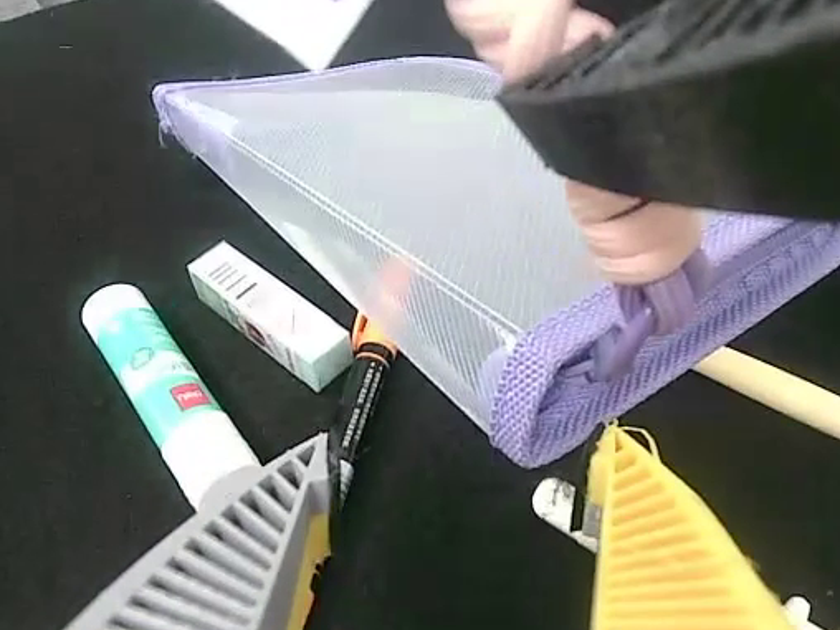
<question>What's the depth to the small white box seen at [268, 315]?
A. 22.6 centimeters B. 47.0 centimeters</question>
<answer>A</answer>
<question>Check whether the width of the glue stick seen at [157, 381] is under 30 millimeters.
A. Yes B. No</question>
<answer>A</answer>
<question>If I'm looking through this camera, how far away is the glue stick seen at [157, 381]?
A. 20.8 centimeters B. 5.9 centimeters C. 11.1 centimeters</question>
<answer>A</answer>
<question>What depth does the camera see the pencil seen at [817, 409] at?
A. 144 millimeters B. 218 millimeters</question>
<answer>B</answer>
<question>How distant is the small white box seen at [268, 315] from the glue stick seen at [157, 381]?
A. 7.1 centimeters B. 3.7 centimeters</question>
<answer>B</answer>
